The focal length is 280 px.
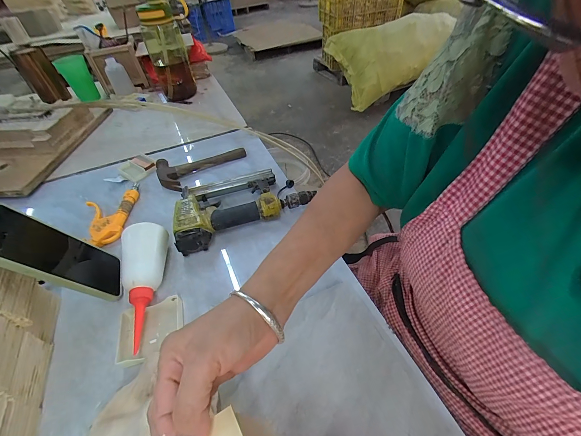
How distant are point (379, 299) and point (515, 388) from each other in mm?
208

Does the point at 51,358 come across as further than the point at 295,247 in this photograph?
Yes

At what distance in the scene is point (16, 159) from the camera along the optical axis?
644mm

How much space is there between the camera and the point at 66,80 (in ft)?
2.85

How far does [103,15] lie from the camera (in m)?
1.93

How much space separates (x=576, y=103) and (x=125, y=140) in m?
0.81

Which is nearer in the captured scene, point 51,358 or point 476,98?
point 476,98

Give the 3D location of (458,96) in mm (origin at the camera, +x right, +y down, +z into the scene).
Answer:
(122, -88, 201)

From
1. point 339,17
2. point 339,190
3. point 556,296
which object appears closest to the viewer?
point 556,296

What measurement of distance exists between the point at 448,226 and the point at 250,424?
270 mm

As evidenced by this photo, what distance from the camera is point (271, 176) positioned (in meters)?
0.53

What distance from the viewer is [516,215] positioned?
0.609ft

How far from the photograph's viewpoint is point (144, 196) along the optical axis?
1.807 ft

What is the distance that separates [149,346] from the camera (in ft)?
1.14

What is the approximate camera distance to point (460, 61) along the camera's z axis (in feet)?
0.62

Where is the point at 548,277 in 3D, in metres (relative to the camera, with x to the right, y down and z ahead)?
(0.166, 0.038, 0.179)

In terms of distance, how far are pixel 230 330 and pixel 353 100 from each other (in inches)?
82.31

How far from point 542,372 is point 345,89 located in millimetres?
2546

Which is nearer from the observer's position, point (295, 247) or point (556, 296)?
point (556, 296)

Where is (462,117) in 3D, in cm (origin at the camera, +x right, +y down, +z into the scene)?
(13.1, -7.7, 21.2)

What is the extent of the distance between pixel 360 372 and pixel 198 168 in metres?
0.48

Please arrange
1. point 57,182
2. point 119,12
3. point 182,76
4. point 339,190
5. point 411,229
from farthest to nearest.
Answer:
1. point 119,12
2. point 182,76
3. point 57,182
4. point 339,190
5. point 411,229

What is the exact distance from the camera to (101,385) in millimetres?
322
